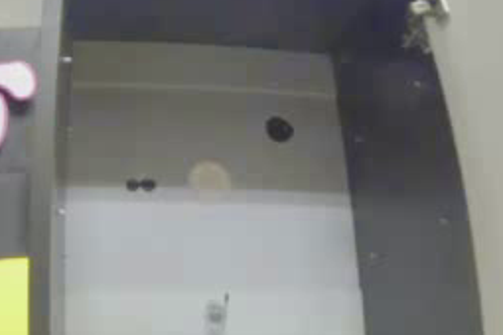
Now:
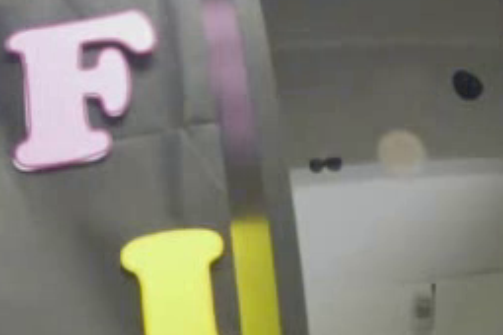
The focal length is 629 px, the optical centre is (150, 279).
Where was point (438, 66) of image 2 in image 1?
[255, 110]
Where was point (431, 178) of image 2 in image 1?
[235, 204]
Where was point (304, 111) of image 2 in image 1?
[126, 139]
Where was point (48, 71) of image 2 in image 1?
out of view
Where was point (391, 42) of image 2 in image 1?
[217, 90]
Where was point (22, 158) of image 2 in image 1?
out of view
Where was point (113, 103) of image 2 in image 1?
out of view
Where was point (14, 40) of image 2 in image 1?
out of view
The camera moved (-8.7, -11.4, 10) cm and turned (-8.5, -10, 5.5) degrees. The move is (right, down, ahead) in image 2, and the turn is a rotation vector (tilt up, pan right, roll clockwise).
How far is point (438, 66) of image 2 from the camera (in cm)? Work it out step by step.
In image 1: (255, 110)
Lens distortion: too large to triangulate
Depth by eye ≈ 65.5 cm
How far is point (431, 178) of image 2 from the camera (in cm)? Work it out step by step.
In image 1: (235, 204)
Lens distortion: too large to triangulate
Depth by eye ≈ 64.7 cm
